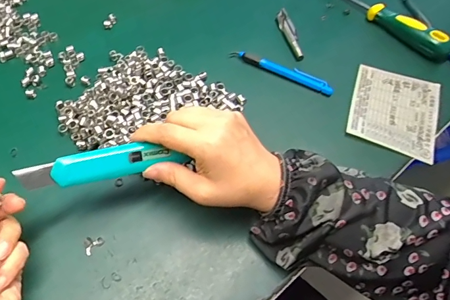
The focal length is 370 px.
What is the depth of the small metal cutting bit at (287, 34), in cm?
47.8
